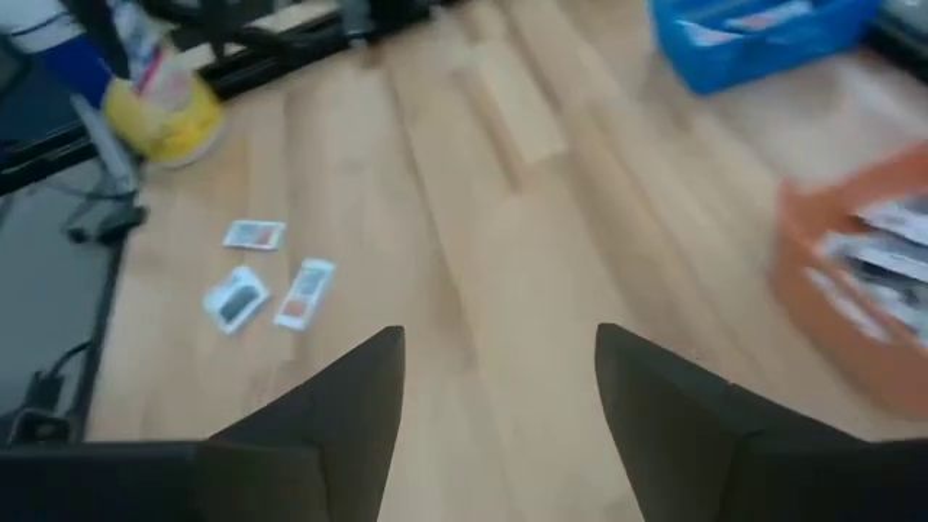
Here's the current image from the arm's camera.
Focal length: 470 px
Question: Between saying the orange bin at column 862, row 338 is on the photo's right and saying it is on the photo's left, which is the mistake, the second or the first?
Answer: the second

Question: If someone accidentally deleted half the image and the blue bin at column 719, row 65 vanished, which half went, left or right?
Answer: right

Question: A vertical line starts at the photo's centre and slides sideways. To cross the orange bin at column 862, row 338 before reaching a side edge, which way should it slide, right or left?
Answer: right

